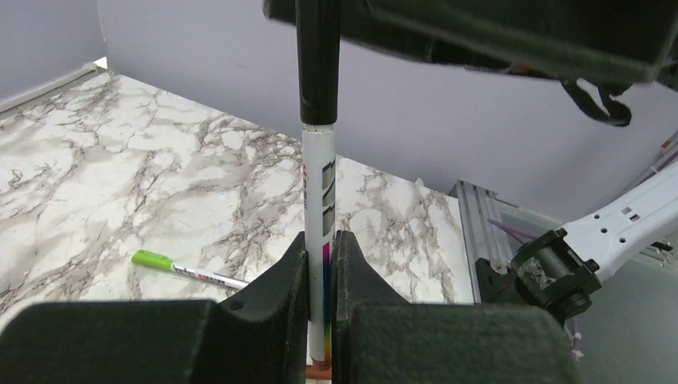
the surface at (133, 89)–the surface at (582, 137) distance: 0.816 metres
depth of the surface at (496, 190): 0.722 metres
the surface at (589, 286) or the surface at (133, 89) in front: the surface at (589, 286)
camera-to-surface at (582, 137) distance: 0.623 metres
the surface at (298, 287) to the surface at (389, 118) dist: 0.599 metres
